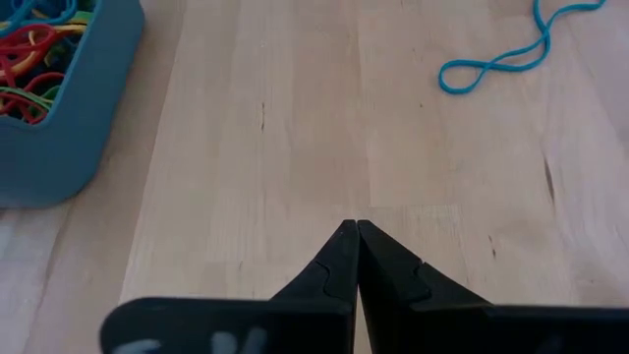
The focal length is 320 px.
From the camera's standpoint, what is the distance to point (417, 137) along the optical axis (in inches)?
7.53

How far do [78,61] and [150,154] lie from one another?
0.212 ft

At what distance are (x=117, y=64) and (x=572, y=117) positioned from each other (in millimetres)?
293

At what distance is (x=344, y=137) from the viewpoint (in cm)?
19.7

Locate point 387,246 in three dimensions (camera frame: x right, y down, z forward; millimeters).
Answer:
(18, 17, 83)

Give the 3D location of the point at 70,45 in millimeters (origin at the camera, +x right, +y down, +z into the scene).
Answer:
(-177, -97, 226)

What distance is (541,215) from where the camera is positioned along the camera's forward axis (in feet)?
0.538

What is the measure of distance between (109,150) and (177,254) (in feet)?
0.308

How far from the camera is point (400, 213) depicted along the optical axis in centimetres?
17.3

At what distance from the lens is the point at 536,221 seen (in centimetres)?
16.3

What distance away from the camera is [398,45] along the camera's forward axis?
0.728 feet

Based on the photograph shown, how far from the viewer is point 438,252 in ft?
0.534

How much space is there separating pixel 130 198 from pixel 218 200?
2.30 inches

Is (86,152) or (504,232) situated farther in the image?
(86,152)

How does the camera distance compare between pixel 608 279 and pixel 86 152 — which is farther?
pixel 86 152

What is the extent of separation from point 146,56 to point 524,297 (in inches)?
11.52

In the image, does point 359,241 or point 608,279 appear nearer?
point 359,241

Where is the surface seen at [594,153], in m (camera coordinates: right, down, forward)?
(0.153, -0.015, 0.174)

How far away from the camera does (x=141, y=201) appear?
19.5cm

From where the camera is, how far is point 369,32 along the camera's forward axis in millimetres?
230

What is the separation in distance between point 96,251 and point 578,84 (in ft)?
1.008

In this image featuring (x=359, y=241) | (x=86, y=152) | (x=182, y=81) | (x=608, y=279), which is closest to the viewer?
(x=359, y=241)

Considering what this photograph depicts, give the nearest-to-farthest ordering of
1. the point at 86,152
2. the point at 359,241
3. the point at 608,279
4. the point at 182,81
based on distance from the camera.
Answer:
the point at 359,241 → the point at 608,279 → the point at 86,152 → the point at 182,81
